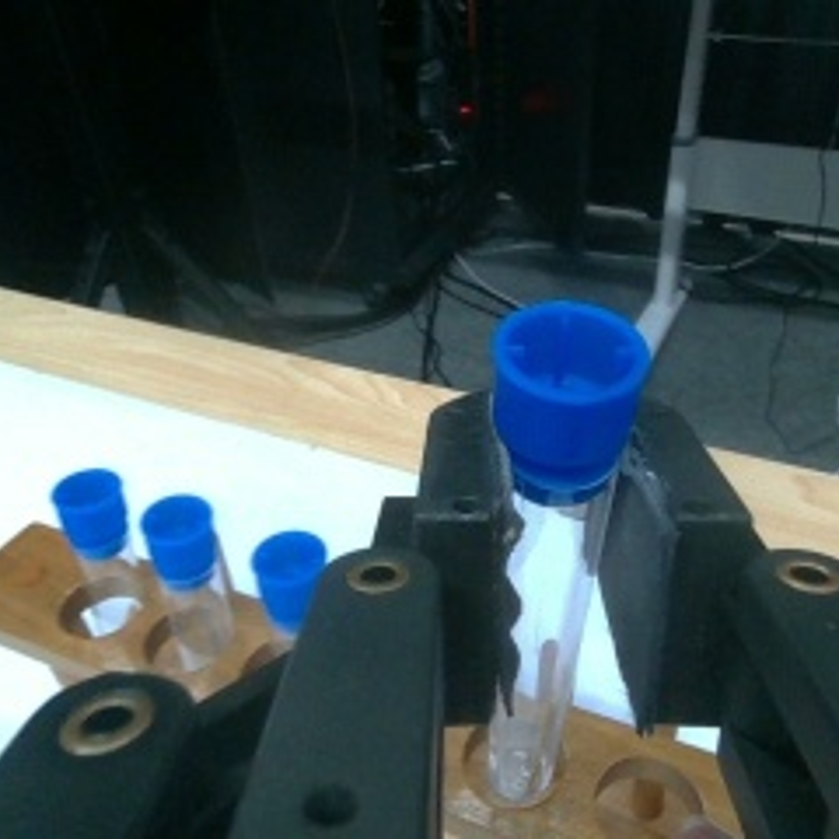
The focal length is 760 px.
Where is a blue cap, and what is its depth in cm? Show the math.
Location: (571, 351)
Opposite edges: (571, 302), (571, 501)
Apparent size = 501 - 302 = 199 px
Actual size ≈ 1.9 cm
Depth = focal length × actual size / apparent size = 760 × 1.9 / 199 = 7.3 cm
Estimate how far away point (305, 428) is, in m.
0.443
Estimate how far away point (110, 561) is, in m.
0.194
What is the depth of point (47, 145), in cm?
143.4
